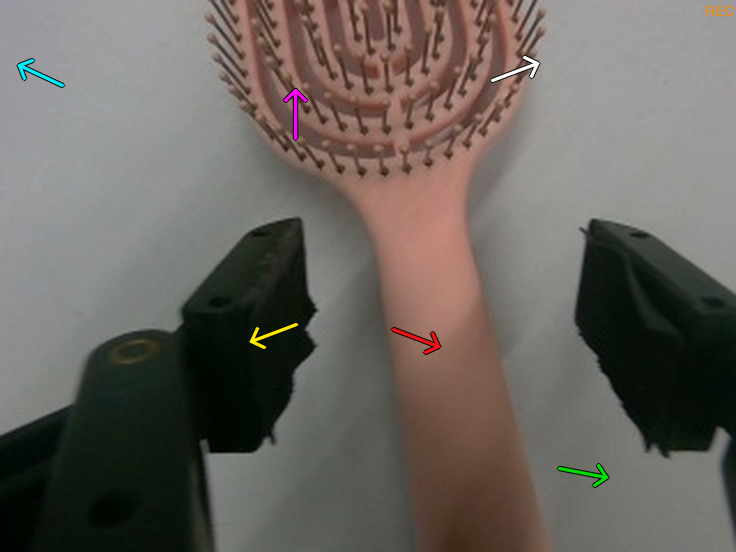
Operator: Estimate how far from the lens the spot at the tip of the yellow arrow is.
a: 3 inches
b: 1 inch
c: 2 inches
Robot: a: 3 inches
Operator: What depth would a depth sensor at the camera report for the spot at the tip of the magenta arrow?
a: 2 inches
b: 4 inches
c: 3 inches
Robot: b: 4 inches
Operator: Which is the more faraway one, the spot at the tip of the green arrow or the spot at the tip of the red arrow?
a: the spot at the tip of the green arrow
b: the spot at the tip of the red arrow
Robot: a: the spot at the tip of the green arrow
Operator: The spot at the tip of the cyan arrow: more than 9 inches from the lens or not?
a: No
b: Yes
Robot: a: No
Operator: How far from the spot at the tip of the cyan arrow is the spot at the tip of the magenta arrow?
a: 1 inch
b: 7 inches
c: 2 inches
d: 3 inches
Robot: d: 3 inches
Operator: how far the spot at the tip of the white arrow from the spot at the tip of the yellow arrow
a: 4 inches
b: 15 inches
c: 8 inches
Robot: a: 4 inches
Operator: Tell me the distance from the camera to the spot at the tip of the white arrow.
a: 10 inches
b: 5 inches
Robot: b: 5 inches
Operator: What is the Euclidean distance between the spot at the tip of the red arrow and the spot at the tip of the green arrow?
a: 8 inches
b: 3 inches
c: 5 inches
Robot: b: 3 inches
